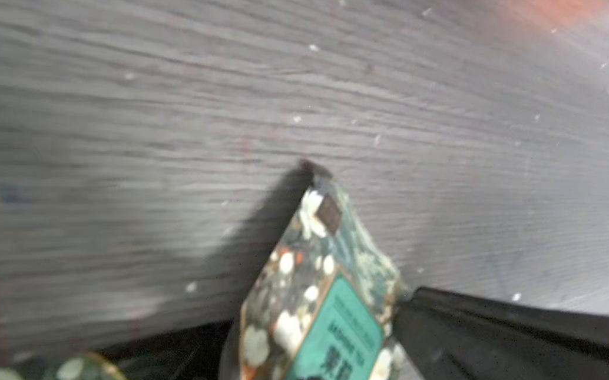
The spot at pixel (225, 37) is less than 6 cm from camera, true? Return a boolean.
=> False
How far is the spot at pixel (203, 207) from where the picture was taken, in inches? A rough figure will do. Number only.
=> 4
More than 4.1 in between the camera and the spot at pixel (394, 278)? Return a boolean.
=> True
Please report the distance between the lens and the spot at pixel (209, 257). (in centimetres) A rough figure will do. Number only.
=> 9
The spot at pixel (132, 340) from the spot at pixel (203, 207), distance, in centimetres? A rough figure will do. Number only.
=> 3
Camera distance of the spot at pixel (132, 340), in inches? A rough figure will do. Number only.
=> 3
